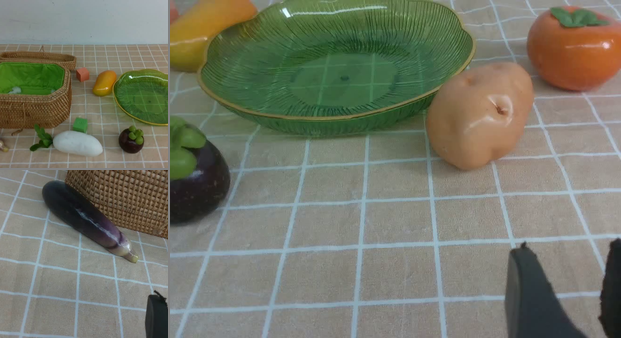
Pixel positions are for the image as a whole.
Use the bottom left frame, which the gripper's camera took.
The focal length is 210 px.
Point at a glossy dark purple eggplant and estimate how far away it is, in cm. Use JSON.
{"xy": [85, 220], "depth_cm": 27.8}
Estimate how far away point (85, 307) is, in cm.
22.2
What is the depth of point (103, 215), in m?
0.290
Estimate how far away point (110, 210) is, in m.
0.310
